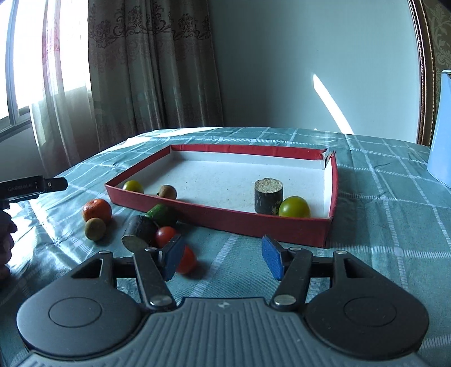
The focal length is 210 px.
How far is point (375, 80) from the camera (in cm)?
70.5
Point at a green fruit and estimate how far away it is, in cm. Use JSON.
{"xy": [133, 186], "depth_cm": 29.4}
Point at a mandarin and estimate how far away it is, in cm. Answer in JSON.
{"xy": [97, 210], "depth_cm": 24.7}
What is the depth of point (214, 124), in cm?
142.2
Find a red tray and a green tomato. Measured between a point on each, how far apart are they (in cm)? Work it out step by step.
Red tray: at (220, 217), depth ≈ 21.9 cm
Green tomato: at (294, 207), depth ≈ 20.6 cm
Offset across the image ≈ 7.7 cm
Depth offset = 21.9 − 20.6 = 1.3 cm
Total distance = √(offset across the image² + depth offset²) = √(7.7² + 1.3²) = 7.8 cm
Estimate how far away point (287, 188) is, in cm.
29.7
